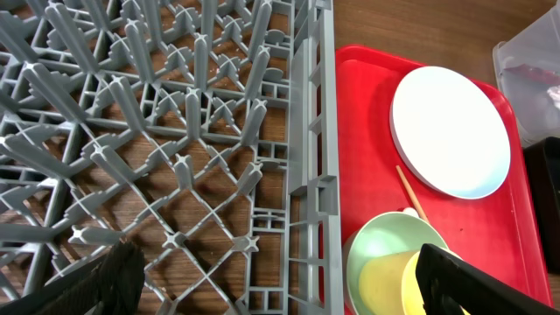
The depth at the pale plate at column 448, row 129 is 38.4 cm.
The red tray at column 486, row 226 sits 37.7 cm from the gripper's fingertips.
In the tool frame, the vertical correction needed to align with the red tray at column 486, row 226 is 16.3 cm down.
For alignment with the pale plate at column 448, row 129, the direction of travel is right.
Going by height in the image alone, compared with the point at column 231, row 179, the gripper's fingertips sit lower.
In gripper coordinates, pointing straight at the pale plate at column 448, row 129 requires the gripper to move down.
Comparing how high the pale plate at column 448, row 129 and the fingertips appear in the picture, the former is higher.
